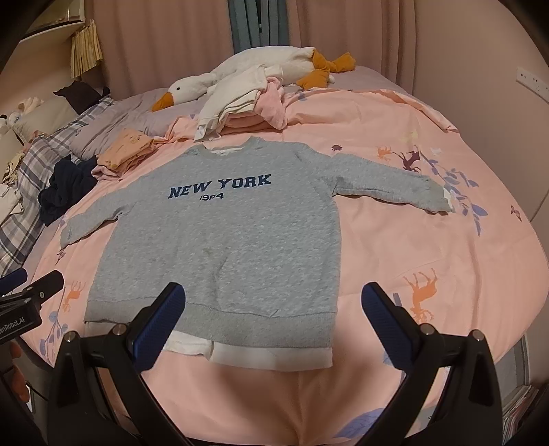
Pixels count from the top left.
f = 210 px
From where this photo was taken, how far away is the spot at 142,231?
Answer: The spot at 142,231 has a depth from the camera of 34.3 cm.
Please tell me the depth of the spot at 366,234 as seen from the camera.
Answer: The distance from the camera to the spot at 366,234 is 29.7 cm.
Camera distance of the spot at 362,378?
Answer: From where the picture was taken, the spot at 362,378 is about 16.2 cm away.
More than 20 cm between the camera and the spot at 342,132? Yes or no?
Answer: Yes.
